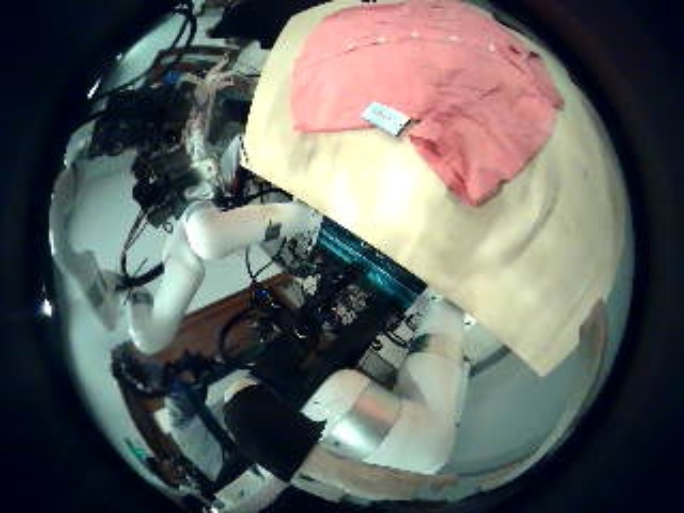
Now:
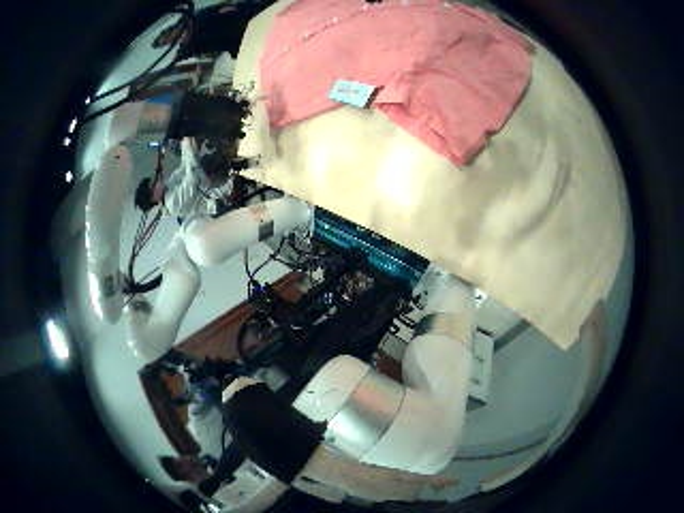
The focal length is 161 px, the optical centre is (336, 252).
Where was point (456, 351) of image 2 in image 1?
[448, 369]
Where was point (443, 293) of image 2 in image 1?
[437, 316]
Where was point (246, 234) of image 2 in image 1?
[252, 233]
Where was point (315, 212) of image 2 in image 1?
[322, 222]
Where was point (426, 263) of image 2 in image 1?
[423, 287]
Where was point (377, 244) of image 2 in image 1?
[380, 263]
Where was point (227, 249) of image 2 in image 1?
[231, 245]
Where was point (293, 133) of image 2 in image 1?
[319, 144]
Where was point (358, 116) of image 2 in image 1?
[386, 141]
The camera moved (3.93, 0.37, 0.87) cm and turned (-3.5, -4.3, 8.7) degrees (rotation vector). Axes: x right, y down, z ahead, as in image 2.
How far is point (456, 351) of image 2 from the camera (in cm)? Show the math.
Same point in image 1: (448, 369)
Lens distortion: too large to triangulate
Estimated depth ≈ 14.0 cm
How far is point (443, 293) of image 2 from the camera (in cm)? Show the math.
Same point in image 1: (437, 316)
Lens distortion: too large to triangulate
Estimated depth ≈ 23.4 cm
